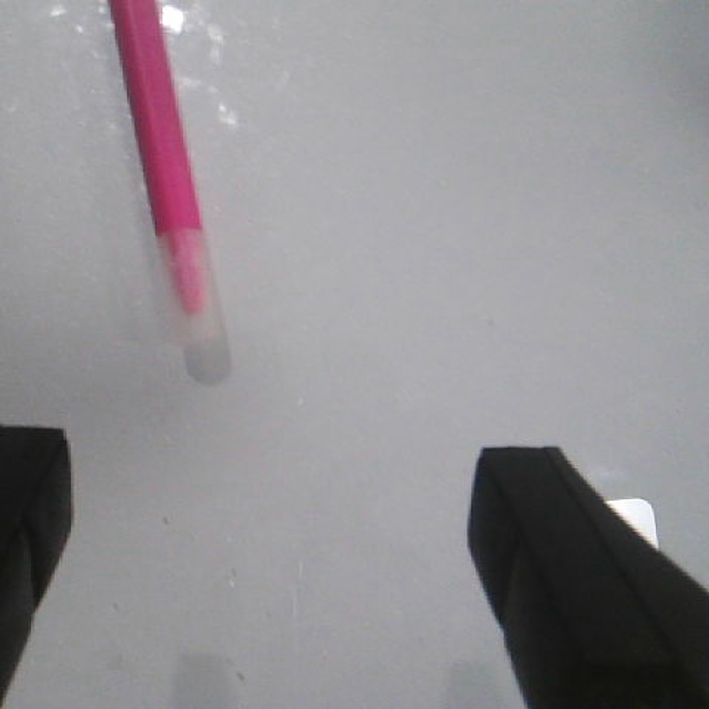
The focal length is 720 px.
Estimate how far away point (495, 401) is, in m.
0.24
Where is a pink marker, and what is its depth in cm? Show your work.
Position in the image: (157, 121)
Endpoints: (147, 194), (194, 184)
Apparent size = sqrt((194 - 147)^2 + (194 - 184)^2) = 48 px
Actual size: about 1.5 cm
Distance from the camera = focal length * actual size / apparent size = 720 * 1.5 / 48 = 22.5 cm
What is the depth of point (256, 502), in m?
0.23
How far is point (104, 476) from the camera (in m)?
0.23
